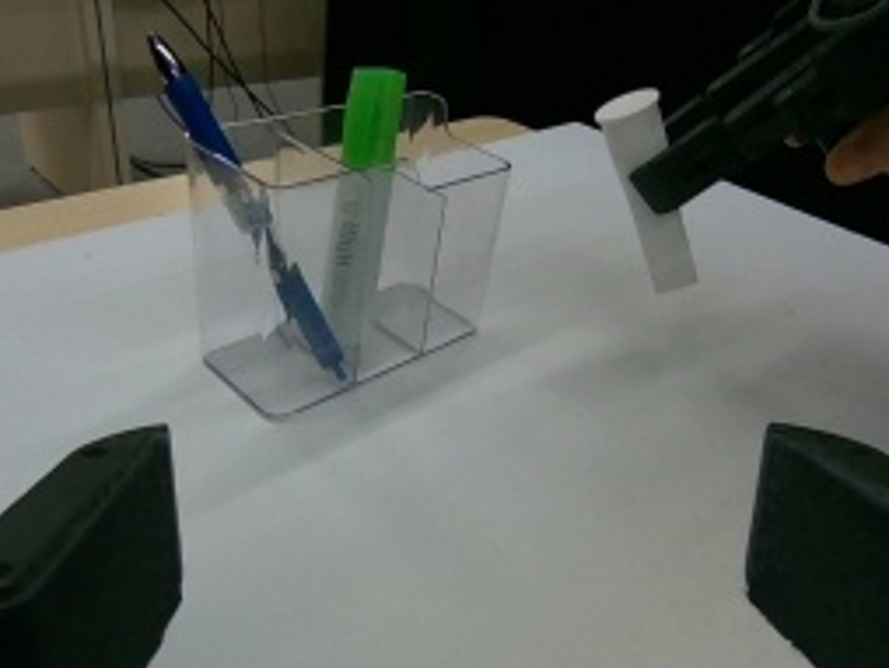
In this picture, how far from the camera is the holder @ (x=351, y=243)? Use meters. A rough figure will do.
0.28 meters
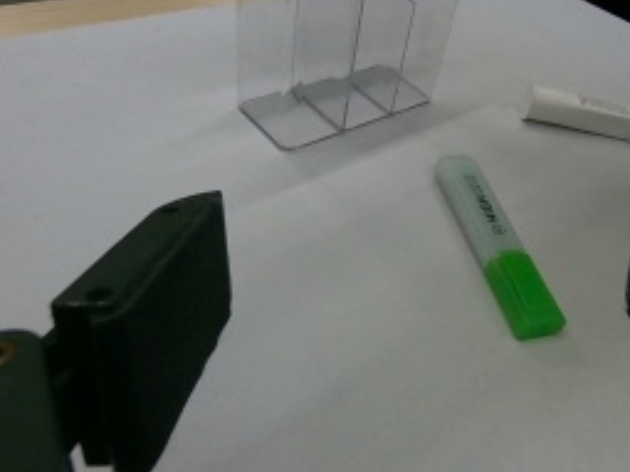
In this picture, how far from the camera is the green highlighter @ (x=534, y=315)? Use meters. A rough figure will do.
0.24 meters
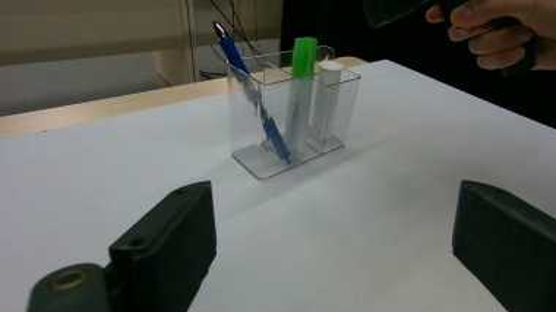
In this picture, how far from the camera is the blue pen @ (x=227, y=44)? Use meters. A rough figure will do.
0.28 meters
